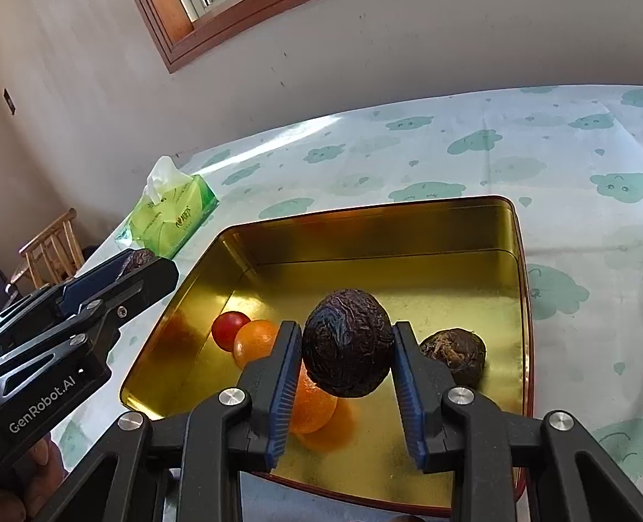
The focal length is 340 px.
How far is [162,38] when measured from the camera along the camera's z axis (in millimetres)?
696

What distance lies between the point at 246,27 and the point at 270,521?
2.618ft

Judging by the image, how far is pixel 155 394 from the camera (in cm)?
21.8

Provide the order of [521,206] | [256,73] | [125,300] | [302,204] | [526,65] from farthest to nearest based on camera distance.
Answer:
[256,73], [526,65], [302,204], [521,206], [125,300]

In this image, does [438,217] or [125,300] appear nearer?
[125,300]

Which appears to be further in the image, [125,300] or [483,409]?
[125,300]

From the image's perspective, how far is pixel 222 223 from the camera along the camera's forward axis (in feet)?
1.387

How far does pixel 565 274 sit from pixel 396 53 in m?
0.526

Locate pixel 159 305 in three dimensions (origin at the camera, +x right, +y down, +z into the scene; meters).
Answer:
(-0.177, 0.050, 0.344)

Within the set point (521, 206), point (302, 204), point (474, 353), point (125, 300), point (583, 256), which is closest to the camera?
point (125, 300)

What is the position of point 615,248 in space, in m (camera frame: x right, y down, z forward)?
(0.201, -0.006, 0.172)

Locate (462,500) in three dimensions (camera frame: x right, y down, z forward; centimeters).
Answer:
(2.3, 4.2, 4.5)

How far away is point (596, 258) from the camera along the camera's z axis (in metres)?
0.176

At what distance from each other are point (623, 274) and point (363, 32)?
1.913 ft

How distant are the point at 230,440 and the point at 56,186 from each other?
8.825 ft

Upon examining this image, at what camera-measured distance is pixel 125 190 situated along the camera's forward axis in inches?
54.40

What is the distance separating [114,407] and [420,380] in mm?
299

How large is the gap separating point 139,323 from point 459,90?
2.023 ft

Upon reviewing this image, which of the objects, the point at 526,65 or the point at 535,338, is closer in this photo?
the point at 535,338

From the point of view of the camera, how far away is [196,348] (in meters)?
0.262

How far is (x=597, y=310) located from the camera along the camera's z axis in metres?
0.154

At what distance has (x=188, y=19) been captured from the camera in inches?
28.30

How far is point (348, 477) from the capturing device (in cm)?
15.6
